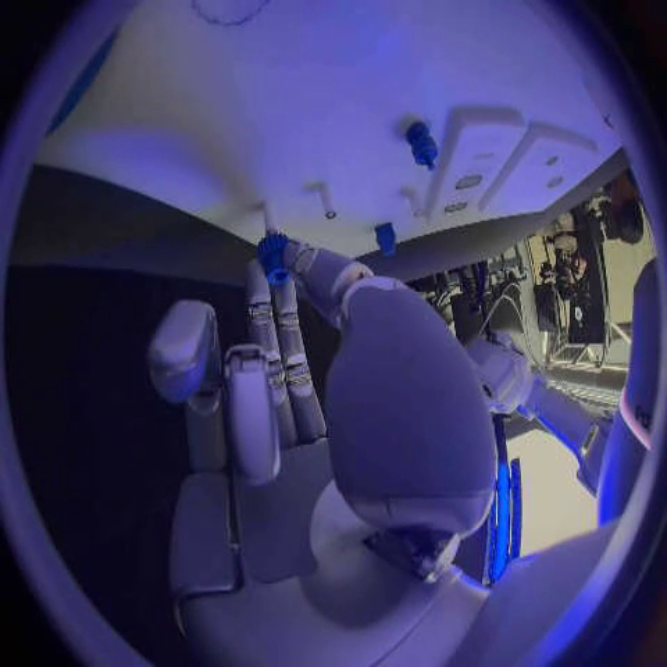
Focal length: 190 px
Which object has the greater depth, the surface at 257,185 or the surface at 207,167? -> the surface at 257,185
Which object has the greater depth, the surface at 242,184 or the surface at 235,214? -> the surface at 235,214
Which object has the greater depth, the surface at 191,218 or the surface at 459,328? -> the surface at 459,328
